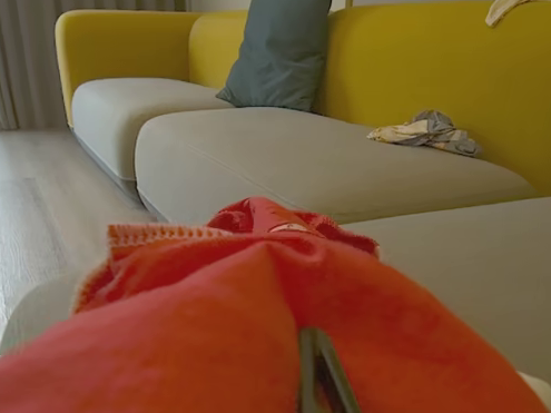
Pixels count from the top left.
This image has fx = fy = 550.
From where the camera sits, does the spot at pixel x=82, y=116 lie nearer than the spot at pixel x=350, y=58?
(1) Yes
(2) No
Answer:
(2)
From where the camera sits, does the spot at pixel x=86, y=21 lie nearer than the spot at pixel x=97, y=95?
(1) Yes
(2) No
Answer:
(2)
From where the camera sits, does the spot at pixel x=11, y=187 lie nearer than the spot at pixel x=234, y=123?
(1) Yes
(2) No
Answer:
(2)
What's the range from the camera to the spot at pixel x=453, y=129?
(1) 1.15m
(2) 3.75m
(3) 2.08m
Answer:
(1)
Please compute the straight-line distance between the spot at pixel x=11, y=187 and the spot at pixel x=82, y=116.
(1) 0.27m
(2) 0.49m
(3) 0.89m
Answer:
(2)
